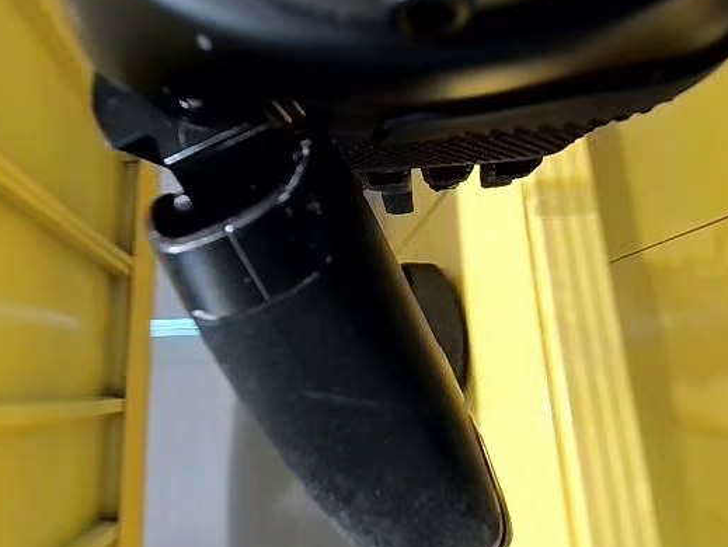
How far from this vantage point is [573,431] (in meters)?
0.236

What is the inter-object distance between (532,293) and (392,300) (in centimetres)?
22.6

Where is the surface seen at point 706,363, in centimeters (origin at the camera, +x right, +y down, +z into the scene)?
(39.1, 10.4, 45.6)

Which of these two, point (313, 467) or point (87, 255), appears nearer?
point (313, 467)

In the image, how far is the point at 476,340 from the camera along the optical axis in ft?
1.123

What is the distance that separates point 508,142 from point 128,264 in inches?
22.70

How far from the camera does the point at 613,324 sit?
25.2 centimetres

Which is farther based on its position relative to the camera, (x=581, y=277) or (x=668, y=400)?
(x=668, y=400)

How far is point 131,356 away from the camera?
1.800 feet

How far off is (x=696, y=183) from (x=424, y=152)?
563 millimetres

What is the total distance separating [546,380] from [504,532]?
184 mm

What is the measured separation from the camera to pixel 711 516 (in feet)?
1.451

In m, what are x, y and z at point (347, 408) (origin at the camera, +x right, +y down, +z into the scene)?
(-0.002, 0.021, 0.065)

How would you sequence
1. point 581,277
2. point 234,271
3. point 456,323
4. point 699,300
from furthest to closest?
point 699,300 → point 456,323 → point 581,277 → point 234,271

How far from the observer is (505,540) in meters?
0.088

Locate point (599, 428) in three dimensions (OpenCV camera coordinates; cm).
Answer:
(13.8, 9.0, 23.7)

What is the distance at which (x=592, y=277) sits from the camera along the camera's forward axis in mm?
258

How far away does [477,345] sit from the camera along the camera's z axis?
339 mm

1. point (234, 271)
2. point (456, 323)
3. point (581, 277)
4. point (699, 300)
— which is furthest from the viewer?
point (699, 300)

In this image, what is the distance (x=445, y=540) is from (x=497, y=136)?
74 millimetres

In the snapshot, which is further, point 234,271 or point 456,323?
point 456,323

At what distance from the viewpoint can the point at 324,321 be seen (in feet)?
0.200

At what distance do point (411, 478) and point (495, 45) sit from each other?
0.066 m
